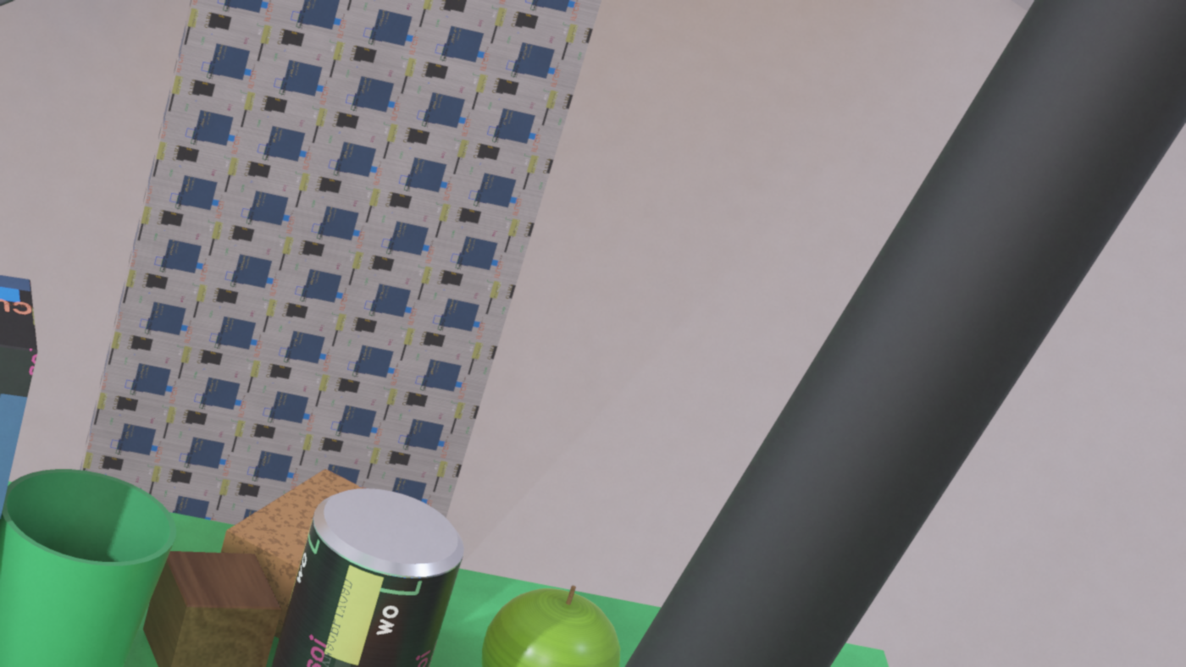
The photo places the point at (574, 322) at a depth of 386 centimeters.
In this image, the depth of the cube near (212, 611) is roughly 144 centimeters.
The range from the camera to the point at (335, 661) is 142 centimeters.
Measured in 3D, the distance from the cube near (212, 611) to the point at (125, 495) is 8 centimeters.
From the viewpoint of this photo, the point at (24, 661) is 137 centimeters away.
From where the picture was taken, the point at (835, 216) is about 444 centimeters away.
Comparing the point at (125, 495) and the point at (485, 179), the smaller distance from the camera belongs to the point at (125, 495).
